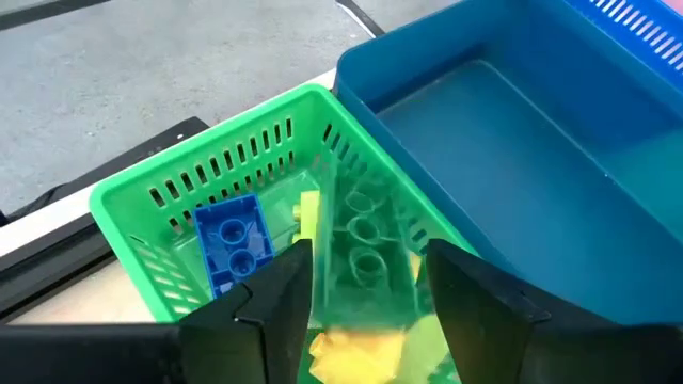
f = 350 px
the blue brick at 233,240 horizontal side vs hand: Left.
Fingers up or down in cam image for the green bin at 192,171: Up.
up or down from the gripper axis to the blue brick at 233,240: Down.
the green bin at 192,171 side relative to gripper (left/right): Left.
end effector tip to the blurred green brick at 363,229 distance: 3.0 cm.
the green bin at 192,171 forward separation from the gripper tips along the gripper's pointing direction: 5.3 cm.
